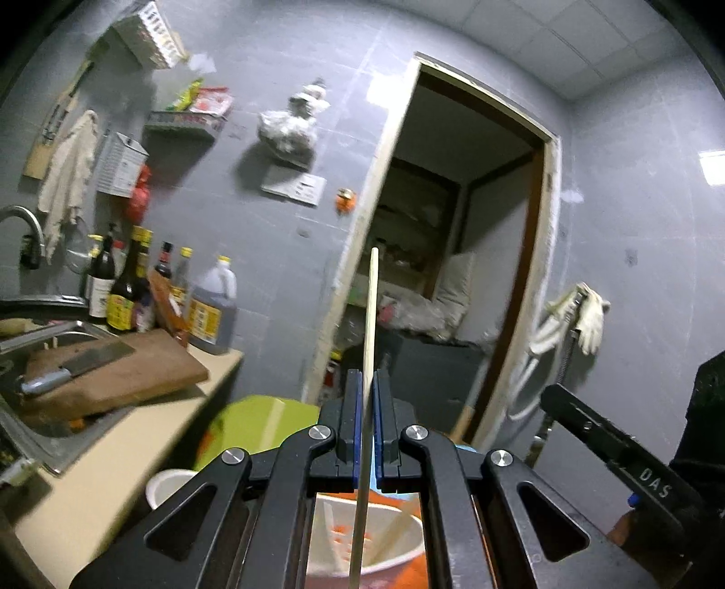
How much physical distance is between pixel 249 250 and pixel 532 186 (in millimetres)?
1184

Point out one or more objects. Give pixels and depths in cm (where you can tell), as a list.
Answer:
- cutting board (118, 372)
- white utensil holder (399, 539): 15.7 cm
- single wooden chopstick (370, 326)
- striped cloth (410, 576)
- tabletop (113, 471)

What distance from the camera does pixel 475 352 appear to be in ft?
4.39

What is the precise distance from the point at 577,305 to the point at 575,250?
277 mm

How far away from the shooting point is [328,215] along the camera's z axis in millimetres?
758

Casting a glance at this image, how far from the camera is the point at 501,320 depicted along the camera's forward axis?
4.237 feet

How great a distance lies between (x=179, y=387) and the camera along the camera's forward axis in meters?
0.37

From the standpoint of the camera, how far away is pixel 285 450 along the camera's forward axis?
0.07 m

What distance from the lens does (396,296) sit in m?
2.15

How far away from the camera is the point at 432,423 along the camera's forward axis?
1314 mm

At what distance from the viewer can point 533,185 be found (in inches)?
39.53

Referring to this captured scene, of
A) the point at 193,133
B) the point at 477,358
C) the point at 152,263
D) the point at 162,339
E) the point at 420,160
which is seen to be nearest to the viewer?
the point at 162,339

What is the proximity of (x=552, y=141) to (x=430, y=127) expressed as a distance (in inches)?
33.73

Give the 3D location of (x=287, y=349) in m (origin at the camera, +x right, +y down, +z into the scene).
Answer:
(-0.220, 0.126, 0.778)

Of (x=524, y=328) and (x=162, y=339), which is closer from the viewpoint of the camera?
(x=162, y=339)

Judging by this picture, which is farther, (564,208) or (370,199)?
(564,208)

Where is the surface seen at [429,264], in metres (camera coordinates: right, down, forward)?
(0.518, -0.327, 2.159)

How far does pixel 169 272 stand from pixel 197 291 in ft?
0.44
